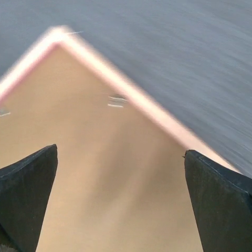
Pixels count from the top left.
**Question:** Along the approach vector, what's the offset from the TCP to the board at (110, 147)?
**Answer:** 66mm

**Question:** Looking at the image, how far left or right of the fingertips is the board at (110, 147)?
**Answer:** Left: 13mm

